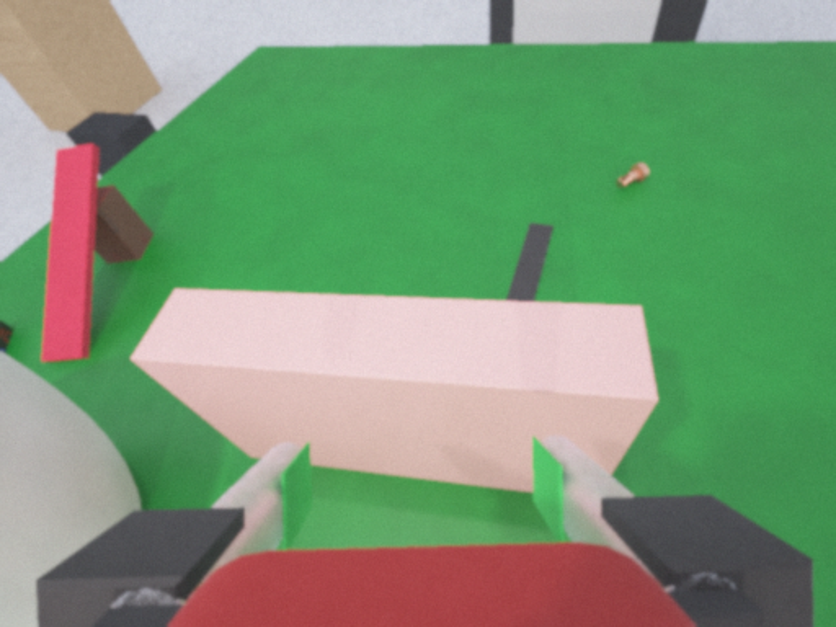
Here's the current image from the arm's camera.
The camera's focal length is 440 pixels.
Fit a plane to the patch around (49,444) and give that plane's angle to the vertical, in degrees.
2 degrees
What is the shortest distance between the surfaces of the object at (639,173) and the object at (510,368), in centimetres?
27.3 cm
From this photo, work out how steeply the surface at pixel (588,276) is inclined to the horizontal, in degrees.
0 degrees
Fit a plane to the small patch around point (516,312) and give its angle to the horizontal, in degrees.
0 degrees
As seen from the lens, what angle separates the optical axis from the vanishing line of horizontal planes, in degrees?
51 degrees
